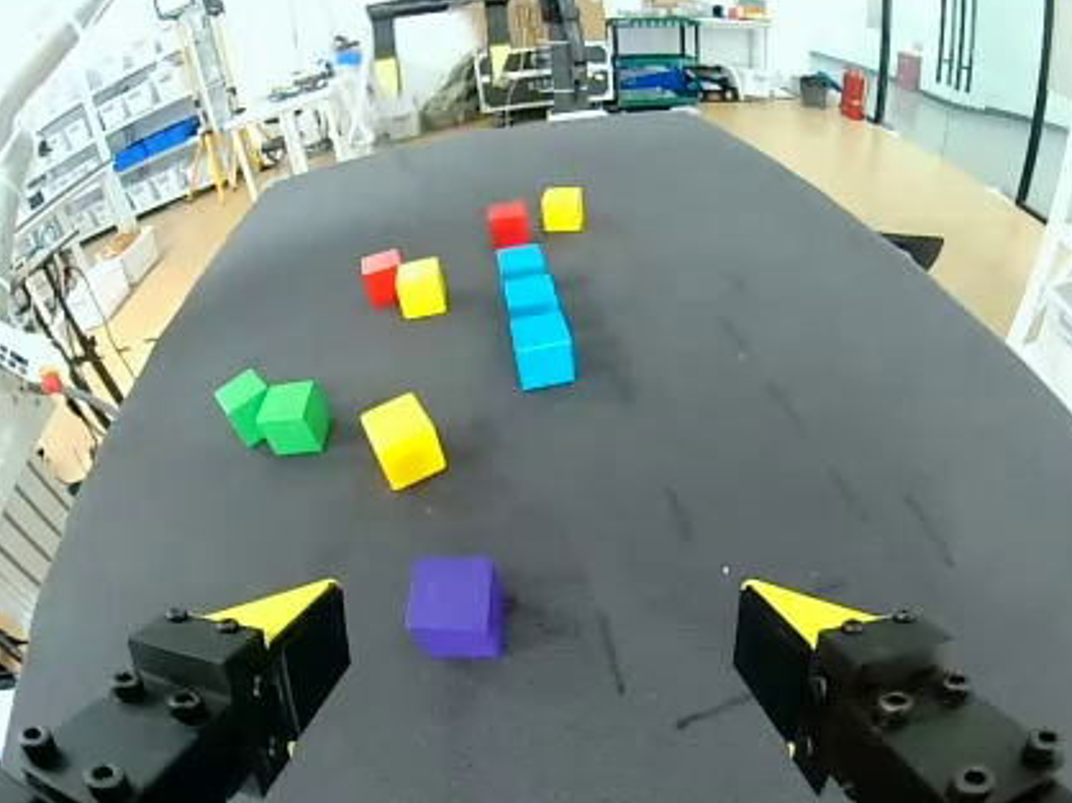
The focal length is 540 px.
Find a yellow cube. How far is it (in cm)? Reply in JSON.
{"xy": [398, 429], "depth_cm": 24.8}
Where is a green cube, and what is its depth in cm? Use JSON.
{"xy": [296, 419], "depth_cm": 26.4}
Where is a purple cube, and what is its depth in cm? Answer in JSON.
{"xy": [455, 599], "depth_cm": 18.1}
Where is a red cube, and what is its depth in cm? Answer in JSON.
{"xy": [380, 265], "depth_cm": 38.1}
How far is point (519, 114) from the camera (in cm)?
357.0
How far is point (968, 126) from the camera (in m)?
2.61
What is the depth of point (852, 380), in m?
0.29
